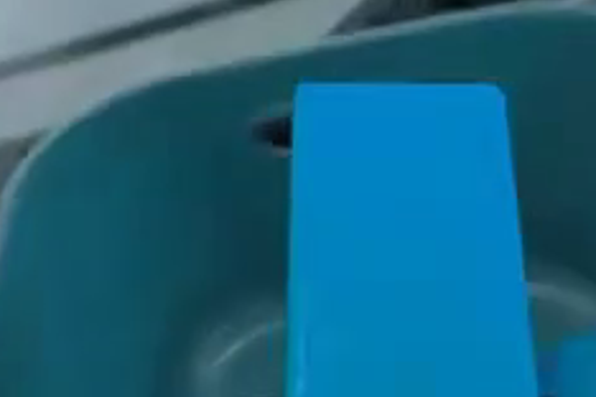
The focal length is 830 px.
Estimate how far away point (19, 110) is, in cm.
176.3
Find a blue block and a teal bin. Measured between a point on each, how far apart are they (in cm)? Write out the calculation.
Blue block: pixel (411, 383), depth ~ 9.9 cm
Teal bin: pixel (123, 339), depth ~ 20.7 cm
Offset in the image plane ~ 6.0 cm
Depth offset = 20.7 - 9.9 = 10.8 cm
Total distance = sqrt(offset in the image plane**2 + depth offset**2) = sqrt(6.0**2 + 10.8**2) = 12.4 cm
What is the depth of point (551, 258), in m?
0.22
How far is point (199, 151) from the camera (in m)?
0.20
